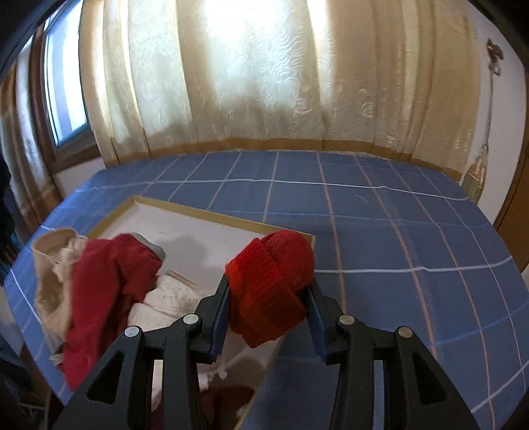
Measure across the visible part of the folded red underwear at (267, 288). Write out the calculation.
True size ≈ 3.8 cm
Edge pixels: (230, 292), (308, 285)
Size in the image = √((308 − 230)² + (292 − 285)²) = 78 px
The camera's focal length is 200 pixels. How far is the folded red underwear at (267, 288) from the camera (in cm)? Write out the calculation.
Distance from the camera = focal length × true size ÷ size in the image = 200 × 3.8 ÷ 78 = 9.7 cm
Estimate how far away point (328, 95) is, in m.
0.339
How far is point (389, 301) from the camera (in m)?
0.162
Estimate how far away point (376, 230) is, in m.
0.238
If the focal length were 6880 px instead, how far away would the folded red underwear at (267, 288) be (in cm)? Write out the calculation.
Distance from the camera = focal length × true size ÷ size in the image = 6880 × 3.8 ÷ 78 = 335.2 cm
